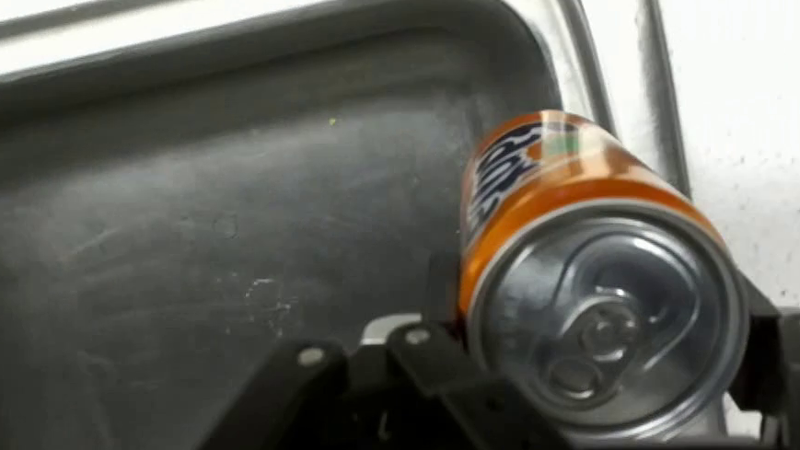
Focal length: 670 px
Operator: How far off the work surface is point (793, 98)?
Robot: It's 0.0 cm up.
